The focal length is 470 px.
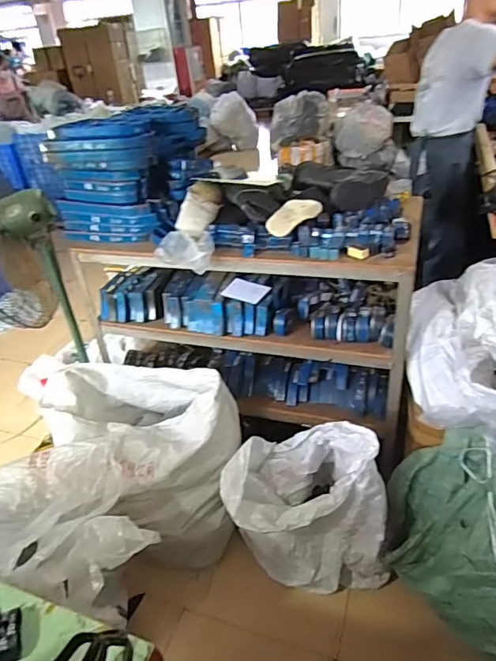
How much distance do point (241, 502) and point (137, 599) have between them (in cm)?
52.3

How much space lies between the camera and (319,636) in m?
1.504

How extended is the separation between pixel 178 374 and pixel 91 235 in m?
0.559

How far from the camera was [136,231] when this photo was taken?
1526 millimetres

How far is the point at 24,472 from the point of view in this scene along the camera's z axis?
4.889 feet

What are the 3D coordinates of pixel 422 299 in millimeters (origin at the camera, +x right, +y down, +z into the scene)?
(549, -98, 1485)

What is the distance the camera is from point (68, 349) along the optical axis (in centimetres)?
268.7

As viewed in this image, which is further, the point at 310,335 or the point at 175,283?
the point at 175,283

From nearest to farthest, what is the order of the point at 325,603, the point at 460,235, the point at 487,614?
the point at 487,614 < the point at 325,603 < the point at 460,235

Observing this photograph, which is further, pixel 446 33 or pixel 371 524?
pixel 446 33

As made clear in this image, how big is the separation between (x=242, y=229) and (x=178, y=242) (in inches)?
7.70

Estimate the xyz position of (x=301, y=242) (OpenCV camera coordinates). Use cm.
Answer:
(15.0, -24.8, 132.9)

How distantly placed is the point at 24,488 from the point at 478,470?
1.313 metres

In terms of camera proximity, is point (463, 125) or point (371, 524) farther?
point (463, 125)

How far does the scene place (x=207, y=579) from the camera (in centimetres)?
159.7

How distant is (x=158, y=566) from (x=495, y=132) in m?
2.132

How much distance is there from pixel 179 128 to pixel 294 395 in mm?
991

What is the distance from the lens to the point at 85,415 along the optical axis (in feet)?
5.682

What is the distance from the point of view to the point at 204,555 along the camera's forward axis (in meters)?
1.612

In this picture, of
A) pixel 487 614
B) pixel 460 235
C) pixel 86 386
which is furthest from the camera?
pixel 460 235

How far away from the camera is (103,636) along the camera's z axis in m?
0.692

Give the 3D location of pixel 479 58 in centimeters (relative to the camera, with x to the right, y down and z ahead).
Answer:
(79.4, -93.5, 162.5)

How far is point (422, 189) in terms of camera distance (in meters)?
1.993
